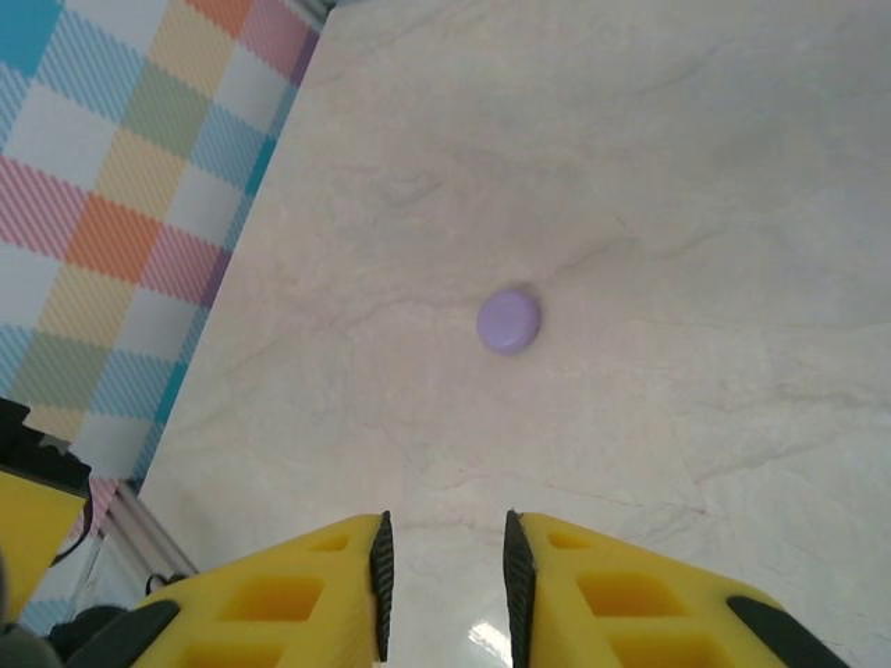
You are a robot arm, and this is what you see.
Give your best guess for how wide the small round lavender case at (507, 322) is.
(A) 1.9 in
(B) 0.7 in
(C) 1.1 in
A
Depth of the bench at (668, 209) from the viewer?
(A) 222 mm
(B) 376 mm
B
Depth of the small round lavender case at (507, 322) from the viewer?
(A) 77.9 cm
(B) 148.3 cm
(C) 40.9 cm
C
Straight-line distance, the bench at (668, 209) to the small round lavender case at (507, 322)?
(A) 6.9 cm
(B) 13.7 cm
B
